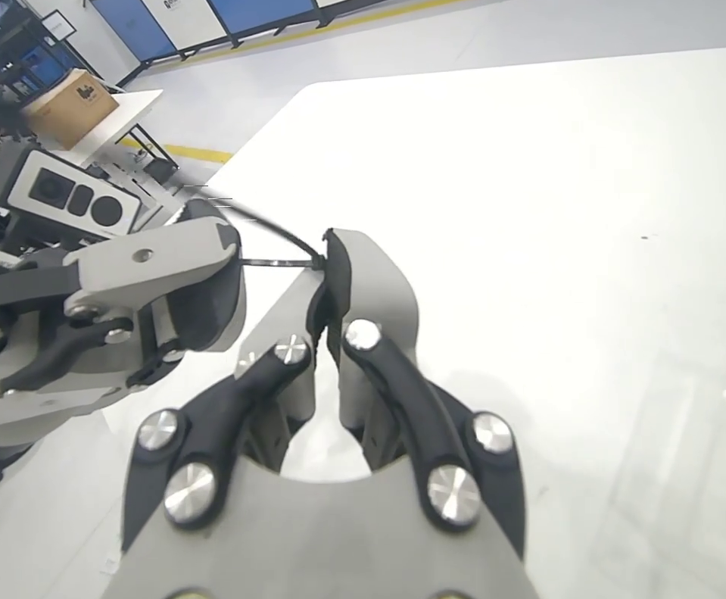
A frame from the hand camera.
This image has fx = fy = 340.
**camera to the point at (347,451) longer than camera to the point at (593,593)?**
Yes.

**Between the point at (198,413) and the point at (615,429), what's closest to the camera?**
point at (198,413)

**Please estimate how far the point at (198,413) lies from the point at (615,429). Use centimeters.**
22.1

